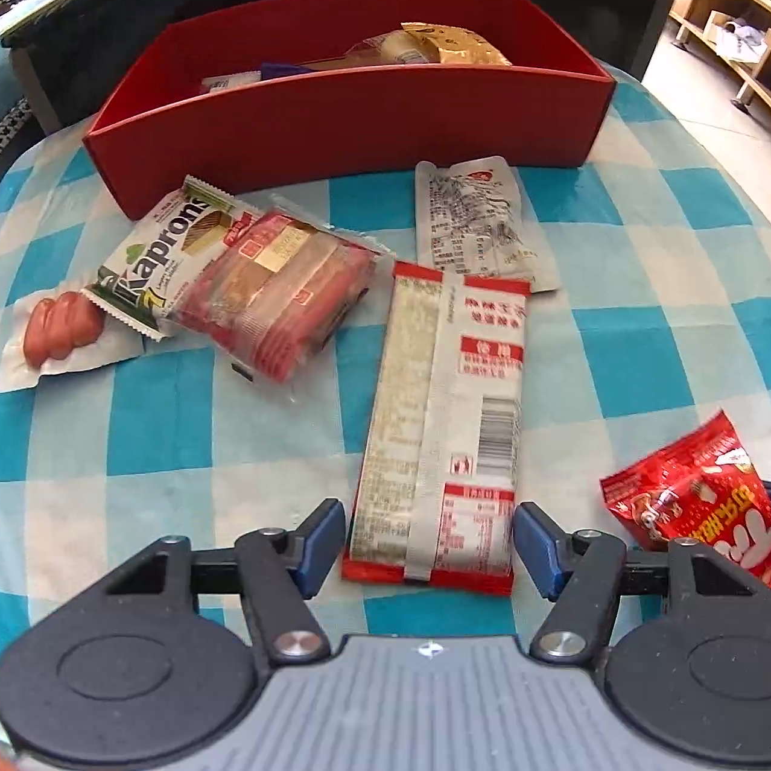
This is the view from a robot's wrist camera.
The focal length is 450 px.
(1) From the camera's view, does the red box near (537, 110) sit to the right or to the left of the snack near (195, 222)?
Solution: Right
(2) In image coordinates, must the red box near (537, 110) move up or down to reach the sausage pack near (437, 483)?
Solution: Down
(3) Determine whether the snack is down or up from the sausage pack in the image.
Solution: Up
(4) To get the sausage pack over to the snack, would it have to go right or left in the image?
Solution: Left
